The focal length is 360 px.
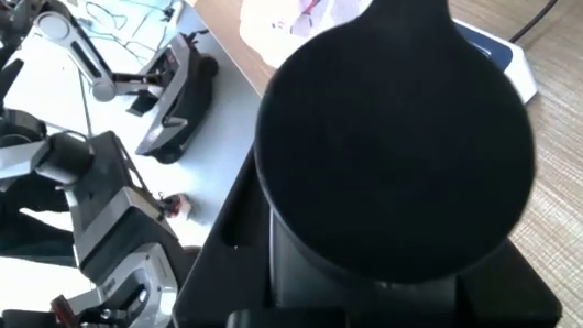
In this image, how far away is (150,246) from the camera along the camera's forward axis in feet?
1.825

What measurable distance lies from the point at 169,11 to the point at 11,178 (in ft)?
7.155

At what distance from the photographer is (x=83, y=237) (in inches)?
24.30

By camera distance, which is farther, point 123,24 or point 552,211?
point 123,24

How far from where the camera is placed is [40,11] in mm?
1324

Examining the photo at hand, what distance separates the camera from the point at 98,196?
2.128ft

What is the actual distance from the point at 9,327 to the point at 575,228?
0.581 metres

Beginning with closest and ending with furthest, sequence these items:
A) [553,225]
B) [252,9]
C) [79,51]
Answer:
[553,225]
[252,9]
[79,51]

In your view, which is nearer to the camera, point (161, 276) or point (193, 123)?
point (161, 276)

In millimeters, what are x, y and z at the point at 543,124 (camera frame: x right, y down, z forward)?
(219, -34, 299)

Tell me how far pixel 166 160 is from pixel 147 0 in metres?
1.393

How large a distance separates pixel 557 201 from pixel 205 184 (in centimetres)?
161.3

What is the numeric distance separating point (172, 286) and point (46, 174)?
1.179 ft

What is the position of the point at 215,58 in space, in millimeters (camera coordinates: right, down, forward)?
(-408, -568, 1940)

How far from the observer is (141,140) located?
1815 mm

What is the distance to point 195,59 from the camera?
5.844 ft

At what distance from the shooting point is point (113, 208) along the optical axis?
608mm

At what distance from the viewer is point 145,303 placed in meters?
0.505

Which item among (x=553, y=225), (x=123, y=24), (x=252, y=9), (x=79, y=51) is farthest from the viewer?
(x=123, y=24)

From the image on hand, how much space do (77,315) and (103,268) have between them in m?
0.097

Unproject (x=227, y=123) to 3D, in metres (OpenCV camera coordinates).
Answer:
(-0.314, -0.200, 1.789)

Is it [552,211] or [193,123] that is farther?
[193,123]

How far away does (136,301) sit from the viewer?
1.727 feet
